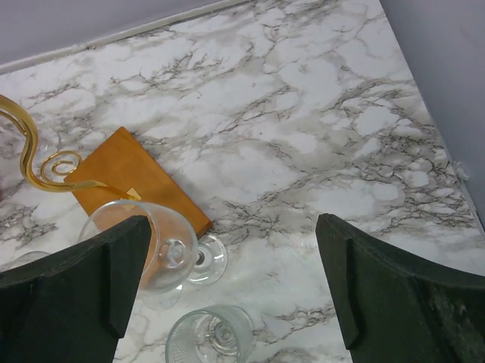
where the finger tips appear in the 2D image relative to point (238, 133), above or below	below
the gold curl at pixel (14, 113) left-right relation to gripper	left
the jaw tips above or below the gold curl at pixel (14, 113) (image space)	below
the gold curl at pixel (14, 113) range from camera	9 inches
